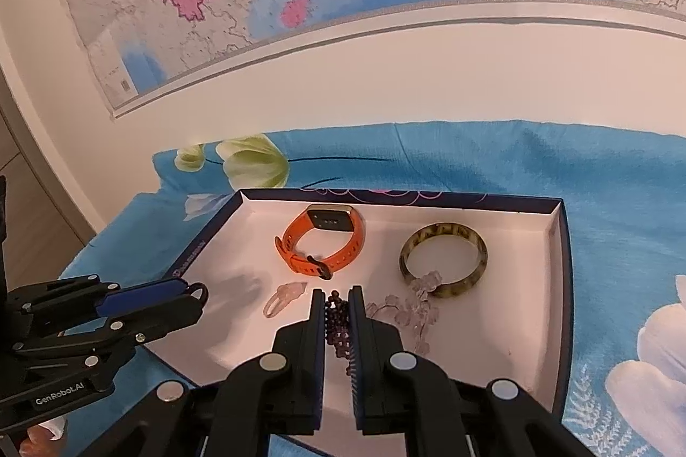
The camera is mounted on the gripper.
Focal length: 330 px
In reality, the orange watch is 3 inches wide.
The camera sees the orange watch at a depth of 11 inches.
